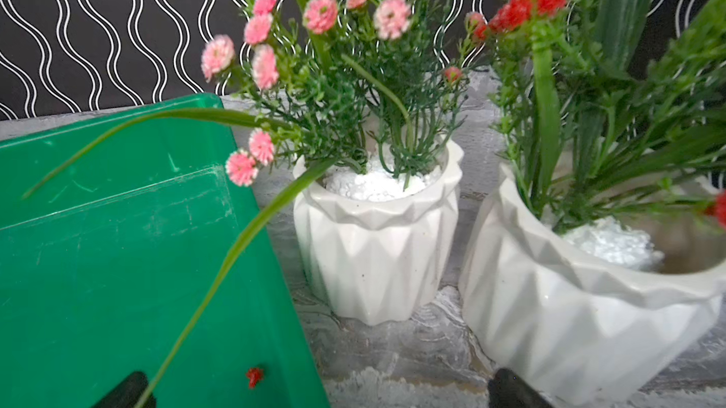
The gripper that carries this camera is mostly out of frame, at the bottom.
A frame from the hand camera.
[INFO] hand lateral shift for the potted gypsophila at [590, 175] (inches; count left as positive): -4.3
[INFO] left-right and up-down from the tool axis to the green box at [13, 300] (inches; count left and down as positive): +7.9, +2.5
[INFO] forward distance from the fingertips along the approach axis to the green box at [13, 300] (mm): 105
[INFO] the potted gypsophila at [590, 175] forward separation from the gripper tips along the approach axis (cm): 7.1
